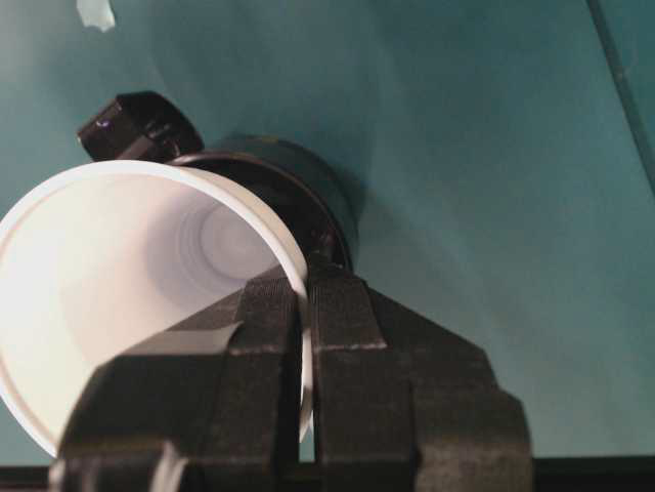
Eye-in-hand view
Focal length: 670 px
What is the Euclidean distance between the paper cup seen at (124, 297) and the spot at pixel (304, 200) (m)? Just the number.
Answer:
0.055
What is the Euclidean distance between the spot at pixel (598, 159) and the spot at pixel (301, 171) (m)? Just the number.
Answer:
0.112
What is the Euclidean distance between the spot at pixel (422, 52) and the spot at pixel (308, 268) (m)? Just the number.
Answer:
0.123
What is the Euclidean distance between the spot at pixel (427, 254) and the spot at pixel (188, 468) (m)? Just the number.
Answer:
0.184
distance camera the spot at pixel (304, 200)
(Unit: m) Just the number.
Answer:
0.187
Tell me how far into the scene the paper cup seen at (124, 297) sits, measured from the camera. (Unit: m) Just the number.
Answer:
0.172
How far does the spot at pixel (427, 254) lie from the point of view of this shot (m)? Just the number.
Answer:
0.251
